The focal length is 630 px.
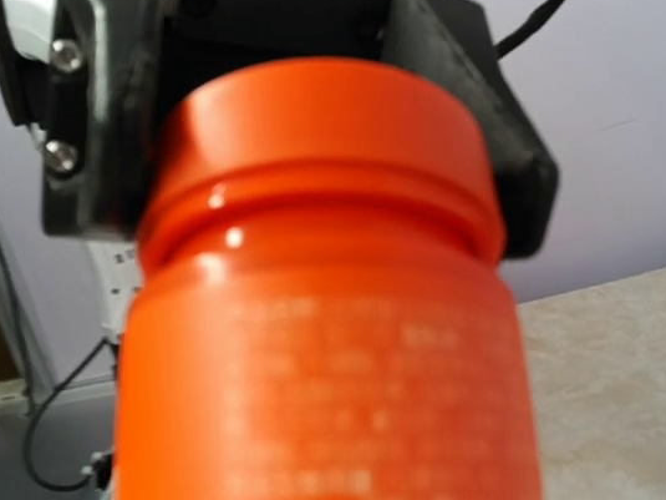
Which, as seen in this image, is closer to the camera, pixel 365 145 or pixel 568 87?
pixel 365 145

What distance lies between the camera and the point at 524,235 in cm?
9.2

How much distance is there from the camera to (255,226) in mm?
66

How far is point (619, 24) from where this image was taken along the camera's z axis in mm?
690

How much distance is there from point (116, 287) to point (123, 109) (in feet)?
1.487

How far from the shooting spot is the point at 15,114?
1.509 feet

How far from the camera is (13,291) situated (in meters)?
0.724

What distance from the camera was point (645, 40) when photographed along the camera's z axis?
2.288ft

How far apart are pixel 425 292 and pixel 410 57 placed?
0.280ft

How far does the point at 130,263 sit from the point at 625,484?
16.56 inches

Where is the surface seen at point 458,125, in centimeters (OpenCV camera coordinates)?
(1.6, -1.6, 8.2)

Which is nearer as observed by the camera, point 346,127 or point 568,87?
point 346,127

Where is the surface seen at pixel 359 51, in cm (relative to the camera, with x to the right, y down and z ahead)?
(0.6, -4.7, 14.8)

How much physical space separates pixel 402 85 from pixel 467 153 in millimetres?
12

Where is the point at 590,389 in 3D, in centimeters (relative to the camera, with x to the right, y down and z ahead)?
(23.5, 12.7, 54.8)

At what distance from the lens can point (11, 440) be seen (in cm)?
69.0

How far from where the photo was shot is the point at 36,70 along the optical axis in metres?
0.442

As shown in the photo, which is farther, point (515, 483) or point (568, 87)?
point (568, 87)

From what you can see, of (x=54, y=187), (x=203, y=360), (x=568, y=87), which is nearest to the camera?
(x=203, y=360)

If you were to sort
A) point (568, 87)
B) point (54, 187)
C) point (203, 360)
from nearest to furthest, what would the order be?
point (203, 360) < point (54, 187) < point (568, 87)

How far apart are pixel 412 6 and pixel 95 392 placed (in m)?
0.741

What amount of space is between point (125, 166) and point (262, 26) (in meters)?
0.080

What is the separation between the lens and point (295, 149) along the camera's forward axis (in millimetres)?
68
